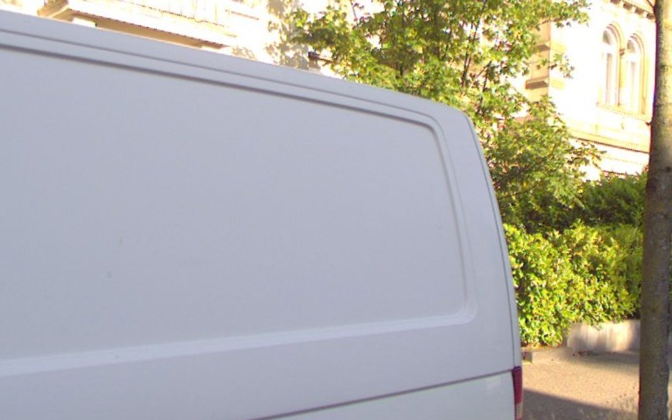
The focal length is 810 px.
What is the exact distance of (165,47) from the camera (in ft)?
6.06

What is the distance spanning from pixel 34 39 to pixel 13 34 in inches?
4.7

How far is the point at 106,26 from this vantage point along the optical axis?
162 cm

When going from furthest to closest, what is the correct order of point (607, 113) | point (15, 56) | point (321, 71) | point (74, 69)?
point (607, 113) > point (321, 71) > point (74, 69) > point (15, 56)

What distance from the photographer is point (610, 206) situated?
564 inches

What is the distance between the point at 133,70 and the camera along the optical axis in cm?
178

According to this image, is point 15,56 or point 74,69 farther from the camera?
point 74,69

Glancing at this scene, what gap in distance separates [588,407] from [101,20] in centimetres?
703

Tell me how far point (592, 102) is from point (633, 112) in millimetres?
2243

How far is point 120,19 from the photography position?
1.64 metres

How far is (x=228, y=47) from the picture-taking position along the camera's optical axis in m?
1.84

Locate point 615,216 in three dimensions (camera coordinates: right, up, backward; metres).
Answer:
(4.82, -0.13, -14.28)

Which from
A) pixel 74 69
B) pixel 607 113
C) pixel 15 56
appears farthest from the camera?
pixel 607 113

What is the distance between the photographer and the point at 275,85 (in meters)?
1.94

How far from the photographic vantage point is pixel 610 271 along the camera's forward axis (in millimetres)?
11899

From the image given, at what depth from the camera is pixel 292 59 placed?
6.87ft

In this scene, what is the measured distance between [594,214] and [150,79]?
13.4 m

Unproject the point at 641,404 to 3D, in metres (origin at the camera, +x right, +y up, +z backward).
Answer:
(2.99, -1.84, -7.95)

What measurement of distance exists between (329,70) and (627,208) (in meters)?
12.7

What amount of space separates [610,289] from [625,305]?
370 millimetres

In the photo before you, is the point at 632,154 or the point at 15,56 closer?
the point at 15,56

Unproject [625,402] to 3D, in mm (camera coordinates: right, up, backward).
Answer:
(2881, -1852, -8082)
